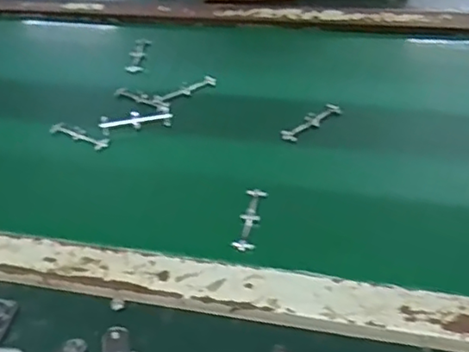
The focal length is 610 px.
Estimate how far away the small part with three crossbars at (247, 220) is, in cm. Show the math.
Edge pixels: (259, 189), (241, 252)
Physical size ≈ 5.8 cm
Size in the image = √((259 - 241)² + (252 - 189)²) = 66 px
Depth = focal length × physical size / size in the image = 610 × 5.8 / 66 = 53.6 cm
